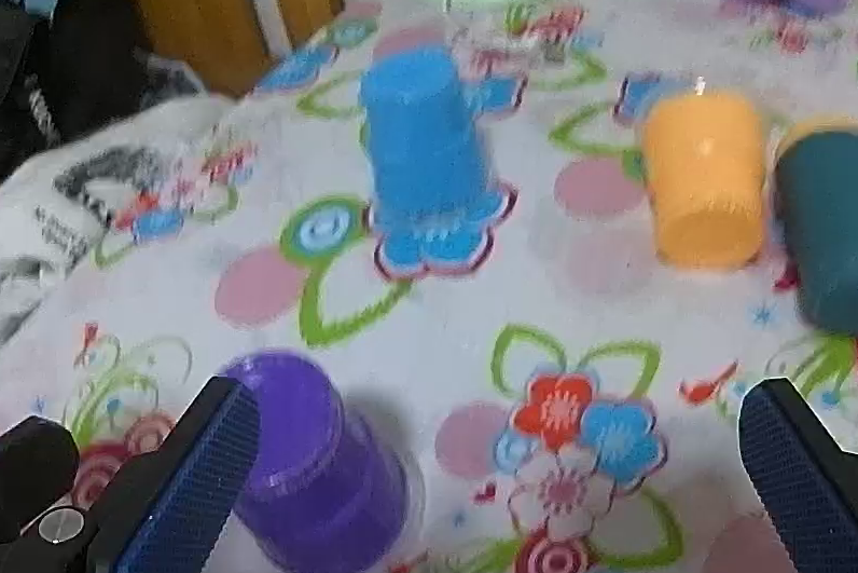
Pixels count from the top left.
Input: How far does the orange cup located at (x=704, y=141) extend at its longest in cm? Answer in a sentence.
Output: In the real world, the longest dimension of the orange cup located at (x=704, y=141) is about 8.9 centimeters.
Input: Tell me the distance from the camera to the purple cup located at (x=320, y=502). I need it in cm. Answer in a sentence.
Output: From the viewpoint of this photo, the purple cup located at (x=320, y=502) is 19.4 centimeters away.
